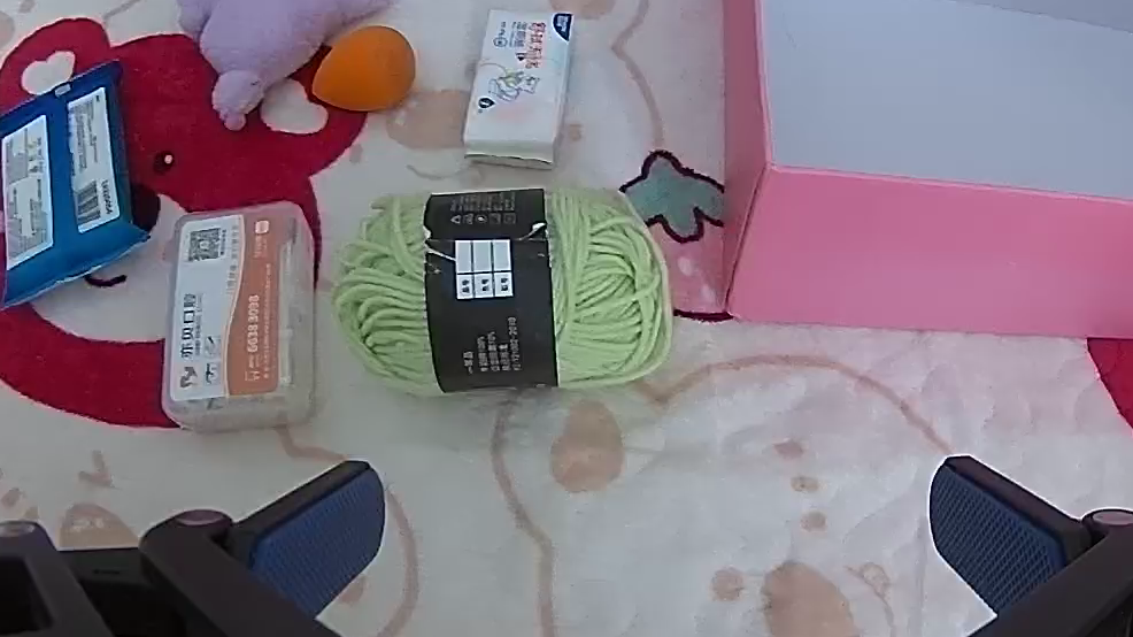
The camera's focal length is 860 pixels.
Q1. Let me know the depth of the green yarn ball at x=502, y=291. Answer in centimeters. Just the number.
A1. 28.2

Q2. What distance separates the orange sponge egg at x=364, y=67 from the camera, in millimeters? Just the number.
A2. 374

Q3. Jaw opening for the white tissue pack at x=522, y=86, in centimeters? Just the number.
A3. 4.5

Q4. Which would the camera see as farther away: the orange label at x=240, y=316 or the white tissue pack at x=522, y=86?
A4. white tissue pack

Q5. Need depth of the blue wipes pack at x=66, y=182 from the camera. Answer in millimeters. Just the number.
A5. 339

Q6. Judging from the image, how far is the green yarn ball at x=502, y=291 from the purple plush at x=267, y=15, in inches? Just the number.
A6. 8.2

